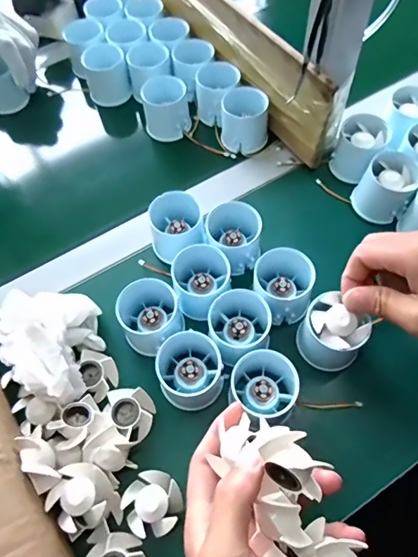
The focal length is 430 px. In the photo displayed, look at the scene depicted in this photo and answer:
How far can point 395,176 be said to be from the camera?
42.9cm

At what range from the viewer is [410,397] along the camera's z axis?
1.184 feet

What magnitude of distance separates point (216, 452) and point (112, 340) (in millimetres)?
154

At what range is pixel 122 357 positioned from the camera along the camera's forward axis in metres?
0.389

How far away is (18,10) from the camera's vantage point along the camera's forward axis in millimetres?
582

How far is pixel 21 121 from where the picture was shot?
602 millimetres

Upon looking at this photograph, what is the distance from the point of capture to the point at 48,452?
31.2cm

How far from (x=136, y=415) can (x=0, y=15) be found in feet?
1.648

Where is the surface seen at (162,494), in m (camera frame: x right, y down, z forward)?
(-0.035, 0.163, 0.323)

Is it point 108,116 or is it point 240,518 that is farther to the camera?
point 108,116

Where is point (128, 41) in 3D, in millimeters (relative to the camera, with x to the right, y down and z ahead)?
(-103, -305, 550)

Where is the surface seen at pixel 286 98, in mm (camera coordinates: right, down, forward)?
(82, -193, 459)

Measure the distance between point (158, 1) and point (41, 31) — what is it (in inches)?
6.85

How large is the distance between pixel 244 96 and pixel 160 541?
17.61 inches

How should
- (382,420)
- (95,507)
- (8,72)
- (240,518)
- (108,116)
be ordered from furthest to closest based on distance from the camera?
(108,116)
(8,72)
(382,420)
(95,507)
(240,518)

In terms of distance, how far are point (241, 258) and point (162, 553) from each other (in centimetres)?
24.6

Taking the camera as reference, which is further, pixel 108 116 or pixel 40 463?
pixel 108 116

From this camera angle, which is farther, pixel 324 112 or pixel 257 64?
pixel 257 64

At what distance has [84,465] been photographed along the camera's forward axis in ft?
1.060

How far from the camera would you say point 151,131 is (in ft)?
1.714

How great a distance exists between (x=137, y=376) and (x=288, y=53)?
347 millimetres

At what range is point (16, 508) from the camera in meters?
0.276

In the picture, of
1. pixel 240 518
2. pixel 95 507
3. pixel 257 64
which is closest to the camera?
pixel 240 518
